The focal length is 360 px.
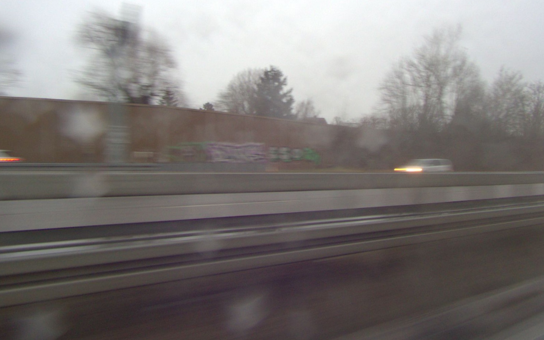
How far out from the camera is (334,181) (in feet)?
12.9

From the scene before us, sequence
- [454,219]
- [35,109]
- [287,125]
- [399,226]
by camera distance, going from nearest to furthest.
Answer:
[399,226], [454,219], [35,109], [287,125]

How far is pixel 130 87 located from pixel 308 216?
25.5 m

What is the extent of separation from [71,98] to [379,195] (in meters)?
26.8

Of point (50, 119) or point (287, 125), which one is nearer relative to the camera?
point (50, 119)

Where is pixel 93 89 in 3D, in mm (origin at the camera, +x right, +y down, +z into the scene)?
(-15490, -6679, 30276)

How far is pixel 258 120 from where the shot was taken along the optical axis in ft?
109

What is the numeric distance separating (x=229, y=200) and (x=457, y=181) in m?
3.55

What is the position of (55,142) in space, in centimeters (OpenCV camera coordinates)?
(-1574, -194, 2542)

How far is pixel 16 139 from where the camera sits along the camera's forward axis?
975 inches

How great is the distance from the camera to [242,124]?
32.1m

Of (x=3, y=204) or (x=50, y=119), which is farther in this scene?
(x=50, y=119)

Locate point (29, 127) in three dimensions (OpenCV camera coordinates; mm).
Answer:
(-17369, -2916, 24898)

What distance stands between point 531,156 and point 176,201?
5640cm

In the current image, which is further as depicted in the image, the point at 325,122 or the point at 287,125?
the point at 325,122

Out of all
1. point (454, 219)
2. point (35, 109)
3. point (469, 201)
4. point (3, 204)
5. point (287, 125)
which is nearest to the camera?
point (3, 204)

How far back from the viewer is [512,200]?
21.8 feet

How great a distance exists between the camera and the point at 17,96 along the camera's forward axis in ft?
80.5

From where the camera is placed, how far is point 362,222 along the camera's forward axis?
392cm

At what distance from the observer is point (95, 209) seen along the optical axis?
8.76ft

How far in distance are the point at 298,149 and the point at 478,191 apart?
3056 centimetres

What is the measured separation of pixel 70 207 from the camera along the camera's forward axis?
2.60m

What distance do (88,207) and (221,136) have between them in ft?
93.3
